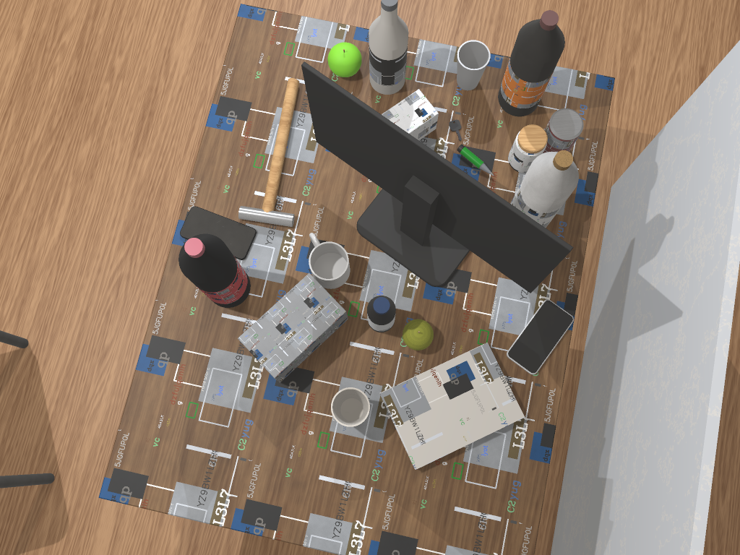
Camera-to-jar at (527, 147) range?
=> ~5.0 ft.
What's the distance to the monitor at (426, 197) from the camera position?
=> ~4.4 ft.
Does the spot at (381, 123) lie farther from the camera than the hammer at (276, 167)?
=> No.
What's the depth of the phone at (221, 228) in this frame?
=> ~5.3 ft.
